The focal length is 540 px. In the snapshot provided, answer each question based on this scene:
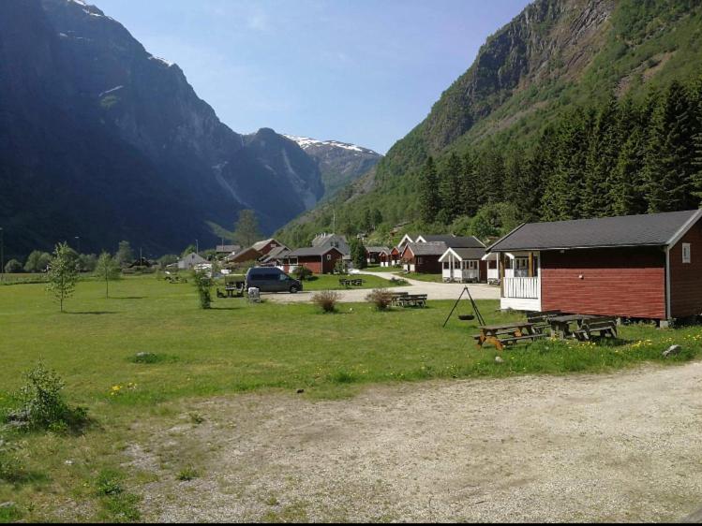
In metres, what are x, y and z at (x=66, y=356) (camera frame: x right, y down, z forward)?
(-8.50, 2.79, 16.05)

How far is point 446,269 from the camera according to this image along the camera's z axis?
62.2m

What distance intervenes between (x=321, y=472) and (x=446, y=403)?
3989mm

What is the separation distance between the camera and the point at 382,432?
8226 millimetres

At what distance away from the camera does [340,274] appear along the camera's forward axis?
7350 cm

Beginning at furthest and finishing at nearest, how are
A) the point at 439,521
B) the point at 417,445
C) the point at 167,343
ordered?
the point at 167,343, the point at 417,445, the point at 439,521

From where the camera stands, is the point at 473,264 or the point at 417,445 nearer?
the point at 417,445

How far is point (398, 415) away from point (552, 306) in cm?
1688

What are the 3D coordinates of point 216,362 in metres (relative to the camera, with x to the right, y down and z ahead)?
(-3.68, 2.72, 14.66)

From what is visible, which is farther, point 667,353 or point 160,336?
point 160,336

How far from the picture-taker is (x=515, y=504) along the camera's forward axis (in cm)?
569

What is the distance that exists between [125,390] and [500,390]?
25.2 ft

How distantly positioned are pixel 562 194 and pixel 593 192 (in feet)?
17.2

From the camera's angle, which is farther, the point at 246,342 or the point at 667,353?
the point at 246,342

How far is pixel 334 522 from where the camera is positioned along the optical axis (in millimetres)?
5293

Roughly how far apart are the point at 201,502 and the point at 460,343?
1238cm

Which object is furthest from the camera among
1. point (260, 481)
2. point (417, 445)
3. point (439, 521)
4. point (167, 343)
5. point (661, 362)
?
point (167, 343)

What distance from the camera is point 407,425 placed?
8616mm

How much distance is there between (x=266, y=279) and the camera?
44.3 meters

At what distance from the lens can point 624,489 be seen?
6048mm

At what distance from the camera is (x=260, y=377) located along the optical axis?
40.9 feet

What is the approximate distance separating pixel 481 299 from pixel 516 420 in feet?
87.4

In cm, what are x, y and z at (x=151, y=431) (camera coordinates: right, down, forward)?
(-314, 265, 846)
